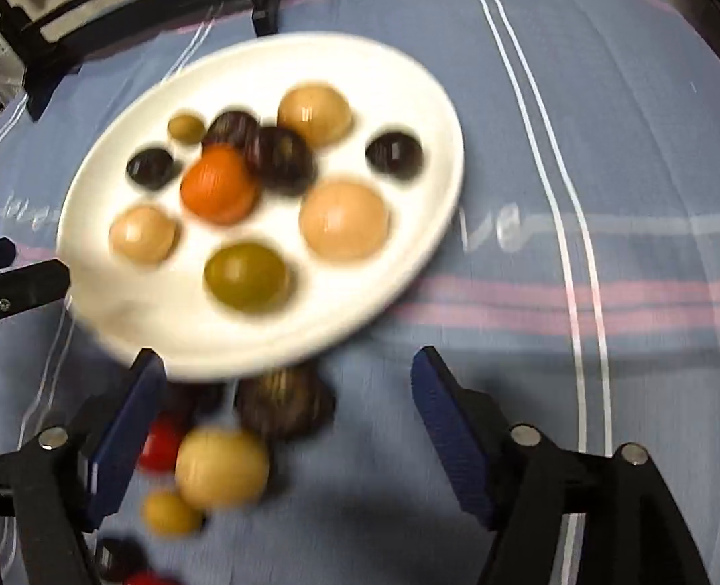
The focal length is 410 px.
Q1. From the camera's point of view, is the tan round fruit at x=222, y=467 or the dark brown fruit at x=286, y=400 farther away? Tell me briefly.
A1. Probably the dark brown fruit.

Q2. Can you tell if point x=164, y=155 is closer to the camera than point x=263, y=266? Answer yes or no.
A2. no

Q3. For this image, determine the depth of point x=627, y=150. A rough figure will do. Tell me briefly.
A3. About 20 centimeters.

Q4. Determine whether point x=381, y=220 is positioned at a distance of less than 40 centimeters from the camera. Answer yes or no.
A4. yes

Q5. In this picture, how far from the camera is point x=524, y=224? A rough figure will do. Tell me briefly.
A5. 20 centimeters or so.

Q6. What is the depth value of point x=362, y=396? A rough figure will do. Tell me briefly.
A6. Roughly 18 centimeters from the viewpoint.

